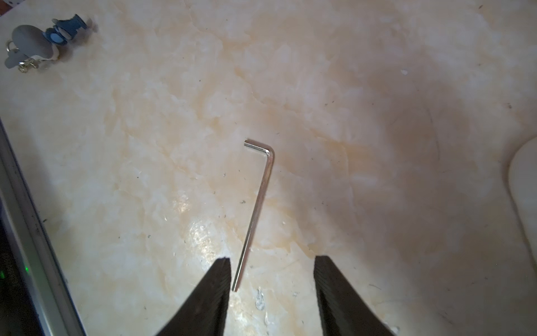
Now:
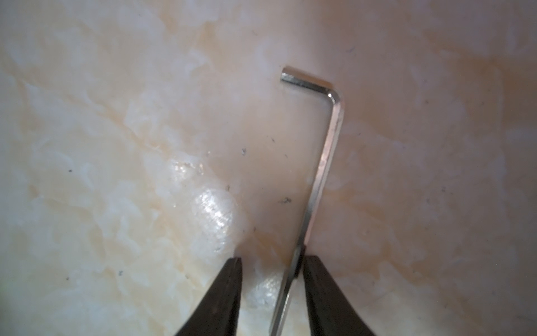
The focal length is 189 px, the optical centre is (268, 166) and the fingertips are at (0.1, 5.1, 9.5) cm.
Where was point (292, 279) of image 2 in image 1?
[242, 248]
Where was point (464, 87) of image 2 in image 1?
[329, 153]
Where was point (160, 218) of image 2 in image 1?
[177, 206]
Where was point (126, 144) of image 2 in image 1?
[168, 166]
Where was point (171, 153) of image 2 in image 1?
[189, 173]
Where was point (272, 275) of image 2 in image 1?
[231, 244]
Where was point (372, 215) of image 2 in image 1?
[286, 214]
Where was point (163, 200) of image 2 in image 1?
[180, 196]
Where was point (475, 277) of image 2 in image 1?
[342, 255]
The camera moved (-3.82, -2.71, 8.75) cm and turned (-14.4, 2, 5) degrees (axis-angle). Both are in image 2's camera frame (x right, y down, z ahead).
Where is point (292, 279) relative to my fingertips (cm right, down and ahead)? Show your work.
In image 1: (242, 248)
Lens distortion: small
Corrected for the turn = (242, 248) rotated by (14.4, -2, -5) degrees = (242, 198)
Shift in y = 198 - 279 = -81 px
Pixels from centre = 198 - 166 = 32 px
Depth = (focal length × move down - pixels from centre × move ahead) / shift = (189 × (-2.71) - 32 × 8.75) / (-81) = (-512.19 - 280) / (-81) = -792.19 / (-81) = 9.8 cm
Right of the camera ≈ 1.3 cm
Down from the camera ≈ 5.5 cm
From the fingertips = (right, down, depth) - fingertips = (1.3, 5.5, 9.8) - (0.1, 5.1, 9.5) = (1.2, 0.4, 0.3) cm
Would the fingertips close on that exact spot? yes
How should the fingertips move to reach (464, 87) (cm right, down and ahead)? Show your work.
In image 1: (329, 153)
Lens distortion: small
Corrected for the turn = (329, 153) rotated by (14.4, -2, -5) degrees = (321, 98)
Shift in x = 321 - 464 = -143 px
Pixels from centre = 321 - 268 = 53 px
Depth = (focal length × move right - pixels from centre × move ahead) / shift = (189 × (-3.82) - 53 × 8.75) / (-143) = (-721.98 - 463.75) / (-143) = -1185.73 / (-143) = 8.3 cm
Right of the camera ≈ 8.7 cm
Down from the camera ≈ -3.3 cm
From the fingertips = (right, down, depth) - fingertips = (8.7, -3.3, 8.3) - (0.1, 5.1, 9.5) = (8.6, -8.4, -1.2) cm
Would the fingertips close on that exact spot? no
